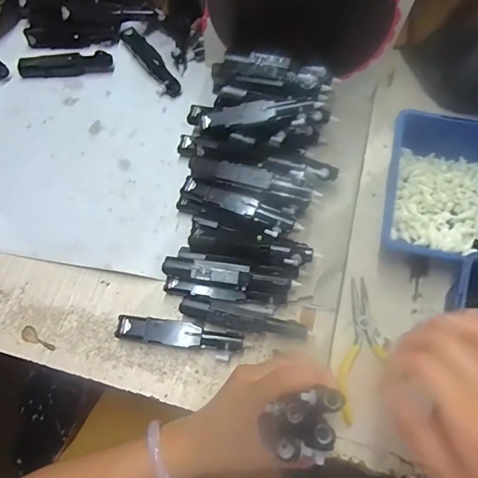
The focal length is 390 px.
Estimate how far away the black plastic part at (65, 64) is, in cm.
51.7
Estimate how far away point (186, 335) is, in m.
0.371
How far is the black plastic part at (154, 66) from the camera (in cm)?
50.9
